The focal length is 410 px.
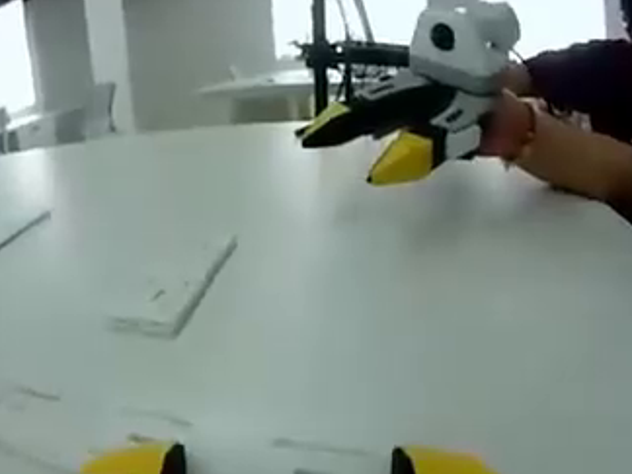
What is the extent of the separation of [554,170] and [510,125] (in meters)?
0.08

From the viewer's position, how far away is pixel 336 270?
0.827ft

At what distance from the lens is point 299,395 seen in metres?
0.16

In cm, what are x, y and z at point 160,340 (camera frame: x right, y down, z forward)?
(-7.8, 5.1, 19.3)

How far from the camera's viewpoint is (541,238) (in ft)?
0.94

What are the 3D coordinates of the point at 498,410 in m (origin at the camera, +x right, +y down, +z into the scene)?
(0.074, 0.066, 0.143)

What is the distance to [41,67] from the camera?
3.58m

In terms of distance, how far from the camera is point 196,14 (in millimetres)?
4373

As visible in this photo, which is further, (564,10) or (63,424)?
(564,10)

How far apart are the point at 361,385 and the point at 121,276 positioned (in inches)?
7.14

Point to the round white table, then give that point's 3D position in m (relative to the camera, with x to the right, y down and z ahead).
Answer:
(580, 367), at (0.126, 0.056, 0.158)

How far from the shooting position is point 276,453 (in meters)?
0.13

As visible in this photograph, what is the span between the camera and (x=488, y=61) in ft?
0.97

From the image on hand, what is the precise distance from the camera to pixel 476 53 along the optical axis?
0.959 ft

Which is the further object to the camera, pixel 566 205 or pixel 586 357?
pixel 566 205

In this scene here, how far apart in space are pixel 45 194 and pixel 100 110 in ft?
12.79

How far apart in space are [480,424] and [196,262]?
0.20m

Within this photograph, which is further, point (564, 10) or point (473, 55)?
point (564, 10)

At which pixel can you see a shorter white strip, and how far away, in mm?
(174, 289), 236 mm
